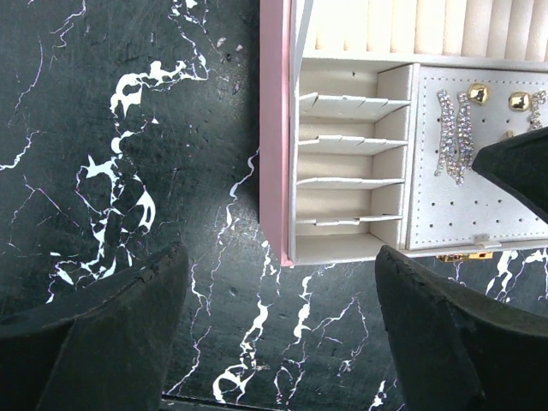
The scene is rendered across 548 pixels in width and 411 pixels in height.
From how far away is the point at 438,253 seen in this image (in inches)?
7.95

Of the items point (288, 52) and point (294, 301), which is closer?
point (288, 52)

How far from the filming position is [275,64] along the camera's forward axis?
7.37 inches

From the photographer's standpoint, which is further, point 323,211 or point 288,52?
point 323,211

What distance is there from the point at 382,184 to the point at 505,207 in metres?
0.077

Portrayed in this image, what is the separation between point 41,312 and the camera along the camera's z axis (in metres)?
0.083

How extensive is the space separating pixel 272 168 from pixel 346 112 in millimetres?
49

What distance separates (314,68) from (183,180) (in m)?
0.115

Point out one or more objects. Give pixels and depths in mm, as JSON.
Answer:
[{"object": "black white-veined marble tabletop", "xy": [59, 171], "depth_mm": 235}]

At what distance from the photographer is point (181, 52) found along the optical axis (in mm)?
232

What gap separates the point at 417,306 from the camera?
0.331ft

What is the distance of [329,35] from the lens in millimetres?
179

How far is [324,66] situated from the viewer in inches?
7.18

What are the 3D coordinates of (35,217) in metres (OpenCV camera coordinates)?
(-0.151, 0.007, 0.238)

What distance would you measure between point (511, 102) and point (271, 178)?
13.8cm

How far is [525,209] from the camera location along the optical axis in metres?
0.211

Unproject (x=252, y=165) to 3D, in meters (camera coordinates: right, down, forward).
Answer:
(-0.015, -0.027, 0.255)

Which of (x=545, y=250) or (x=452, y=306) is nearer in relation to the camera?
(x=452, y=306)
